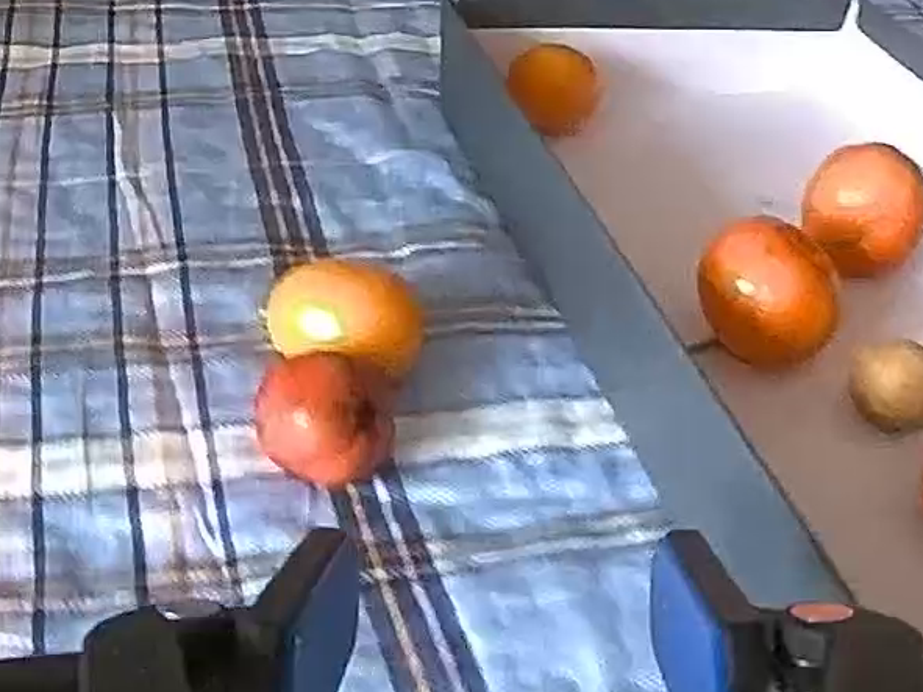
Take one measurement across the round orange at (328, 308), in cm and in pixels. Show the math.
Actual size ≈ 3.9 cm
Edge pixels: (269, 294), (425, 333)
Size in pixels = √((425 − 269)² + (333 − 294)²) = 161 px
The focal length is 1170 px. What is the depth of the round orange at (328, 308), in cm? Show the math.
Depth = focal length × actual size / size in pixels = 1170 × 3.9 / 161 = 28.3 cm
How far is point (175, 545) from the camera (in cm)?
24.3
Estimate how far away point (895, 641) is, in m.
0.10
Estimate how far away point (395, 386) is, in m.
0.29
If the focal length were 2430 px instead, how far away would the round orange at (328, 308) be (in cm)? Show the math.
Depth = focal length × actual size / size in pixels = 2430 × 3.9 / 161 = 58.9 cm
